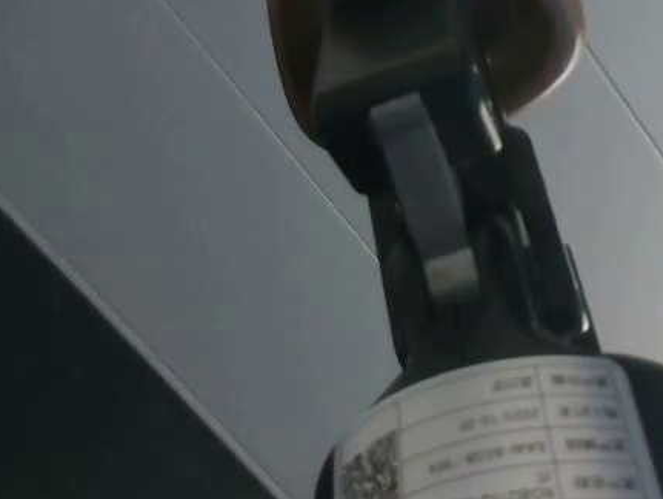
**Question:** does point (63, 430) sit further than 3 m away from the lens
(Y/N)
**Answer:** N

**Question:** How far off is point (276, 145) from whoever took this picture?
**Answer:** 1.32 m

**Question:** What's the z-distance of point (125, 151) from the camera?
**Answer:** 1.35 m

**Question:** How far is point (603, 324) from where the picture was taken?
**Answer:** 1.48 m

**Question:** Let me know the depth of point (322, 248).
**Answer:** 1.39 m

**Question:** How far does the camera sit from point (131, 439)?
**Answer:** 1.53 m

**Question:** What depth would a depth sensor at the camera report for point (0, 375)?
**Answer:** 1.40 m

